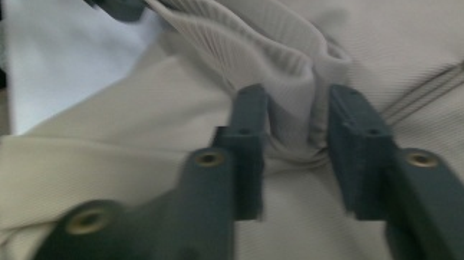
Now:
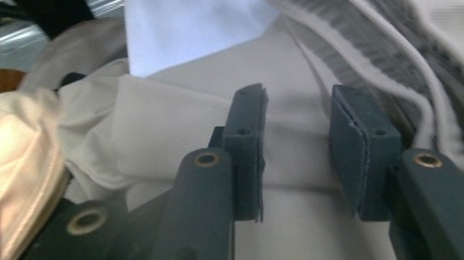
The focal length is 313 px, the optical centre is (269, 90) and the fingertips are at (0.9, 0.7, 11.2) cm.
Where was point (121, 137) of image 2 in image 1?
[2, 195]
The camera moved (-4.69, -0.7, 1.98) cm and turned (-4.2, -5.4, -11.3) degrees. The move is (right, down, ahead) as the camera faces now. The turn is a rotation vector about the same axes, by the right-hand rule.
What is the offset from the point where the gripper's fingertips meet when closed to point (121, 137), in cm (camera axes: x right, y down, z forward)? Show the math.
Same point in image 1: (2, 195)
Lens distortion: small
Without the rotation = (2, 195) rotated by (4.2, 5.4, 11.3) degrees = (41, 117)
Parallax in x = 41 − 121 = -80 px
Pixels from centre = 41 − 269 = -228 px
Depth = (focal length × move right − pixels from centre × move ahead) / parallax = (313 × (-4.69) − (-228) × 1.98) / (-80) = (-1467.97 − (-451.44)) / (-80) = -1016.53 / (-80) = 12.7 cm
Right of the camera = (x − centre x) × depth / focal length = (121 − 269) × 12.7 / 313 = -6.0 cm
Down from the camera = (y − centre y) × depth / focal length = (137 − 90) × 12.7 / 313 = 1.9 cm
Offset = (right, down, depth) − fingertips = (-6.0, 1.9, 12.7) − (0.9, 0.7, 11.2) = (-6.9, 1.2, 1.5) cm
Between the fingers? no
